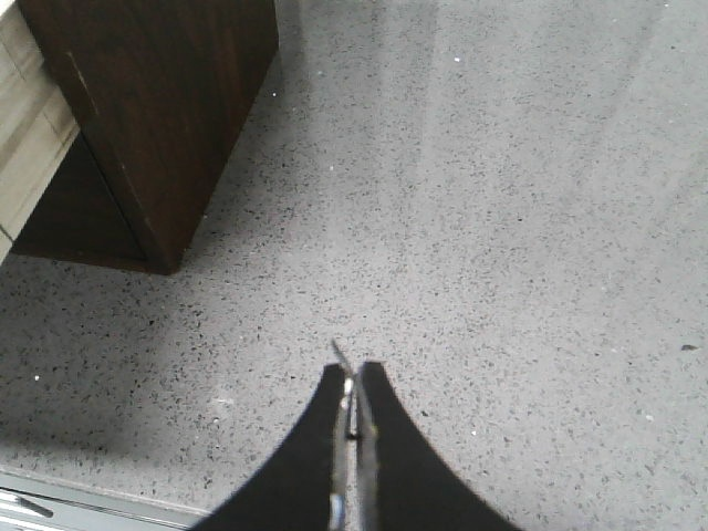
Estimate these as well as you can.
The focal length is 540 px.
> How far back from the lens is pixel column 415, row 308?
32.3 centimetres.
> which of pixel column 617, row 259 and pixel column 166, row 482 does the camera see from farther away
Pixel column 617, row 259.
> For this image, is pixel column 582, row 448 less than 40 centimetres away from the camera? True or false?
True.
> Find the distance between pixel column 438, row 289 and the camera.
33.1 centimetres.
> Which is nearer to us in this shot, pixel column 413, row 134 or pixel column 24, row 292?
Pixel column 24, row 292.
